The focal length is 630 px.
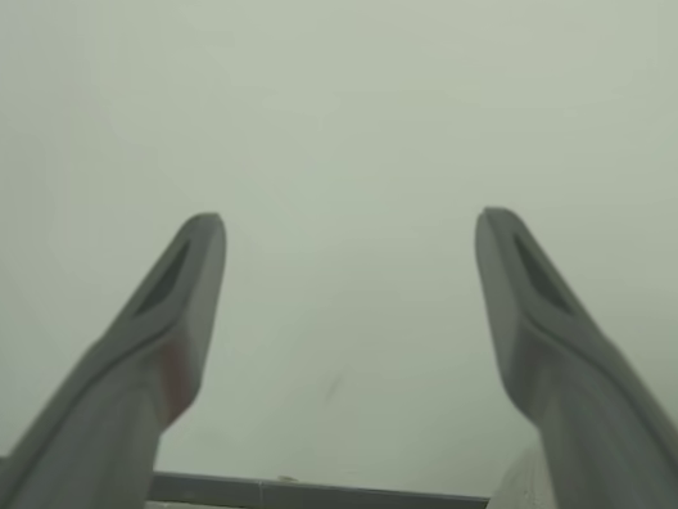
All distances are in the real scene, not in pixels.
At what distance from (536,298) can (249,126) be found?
0.611m

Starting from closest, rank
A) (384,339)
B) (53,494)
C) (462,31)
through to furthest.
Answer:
(53,494) < (462,31) < (384,339)

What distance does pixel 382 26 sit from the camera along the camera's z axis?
61.2 centimetres

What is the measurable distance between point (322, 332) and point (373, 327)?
6.0cm

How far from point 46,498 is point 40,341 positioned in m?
0.843

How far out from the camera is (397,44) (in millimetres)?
616

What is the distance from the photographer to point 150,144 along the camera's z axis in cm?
69.7

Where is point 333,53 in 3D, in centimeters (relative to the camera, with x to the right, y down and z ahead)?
(-0.6, -19.7, 62.9)

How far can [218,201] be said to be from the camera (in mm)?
693

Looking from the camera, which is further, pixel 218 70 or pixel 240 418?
pixel 240 418

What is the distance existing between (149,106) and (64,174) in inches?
5.49

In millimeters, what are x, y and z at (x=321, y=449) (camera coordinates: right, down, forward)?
(-23, 250, 813)

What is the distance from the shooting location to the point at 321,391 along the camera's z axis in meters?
0.780

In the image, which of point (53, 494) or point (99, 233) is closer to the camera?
point (53, 494)

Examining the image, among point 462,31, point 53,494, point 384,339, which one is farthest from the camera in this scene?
point 384,339

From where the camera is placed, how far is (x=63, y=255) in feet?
2.517

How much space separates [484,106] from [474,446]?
40.7cm

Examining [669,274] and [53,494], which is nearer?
[53,494]

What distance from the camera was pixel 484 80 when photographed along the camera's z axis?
61.4 centimetres

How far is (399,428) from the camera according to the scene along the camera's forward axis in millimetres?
782

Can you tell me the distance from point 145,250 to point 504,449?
0.486m

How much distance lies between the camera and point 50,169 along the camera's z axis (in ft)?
2.391

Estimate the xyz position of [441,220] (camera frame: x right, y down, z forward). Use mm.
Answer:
(107, -35, 673)
